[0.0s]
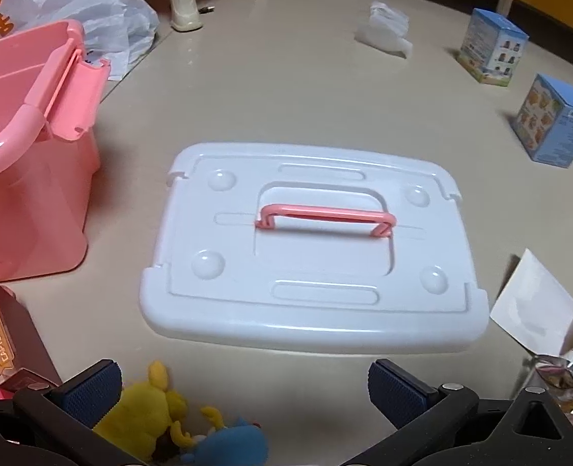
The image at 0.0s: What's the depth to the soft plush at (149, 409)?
20 centimetres
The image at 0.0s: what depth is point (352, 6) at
66 centimetres
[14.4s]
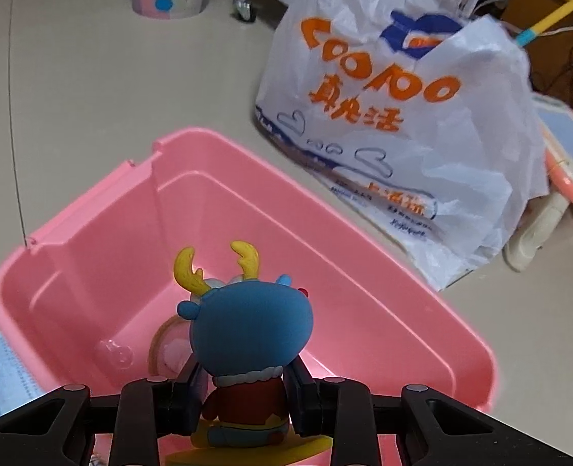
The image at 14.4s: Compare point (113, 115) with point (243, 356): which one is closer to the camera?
point (243, 356)
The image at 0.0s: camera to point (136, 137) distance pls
39 centimetres
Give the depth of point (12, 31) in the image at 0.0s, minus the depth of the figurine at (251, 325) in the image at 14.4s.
26 centimetres
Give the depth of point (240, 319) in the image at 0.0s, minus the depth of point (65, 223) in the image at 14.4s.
6 centimetres
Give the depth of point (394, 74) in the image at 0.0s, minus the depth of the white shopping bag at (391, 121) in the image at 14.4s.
14 centimetres
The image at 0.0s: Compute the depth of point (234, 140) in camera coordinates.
39 centimetres
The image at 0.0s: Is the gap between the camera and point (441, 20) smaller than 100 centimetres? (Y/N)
Y
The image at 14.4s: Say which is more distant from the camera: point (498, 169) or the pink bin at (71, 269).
point (498, 169)
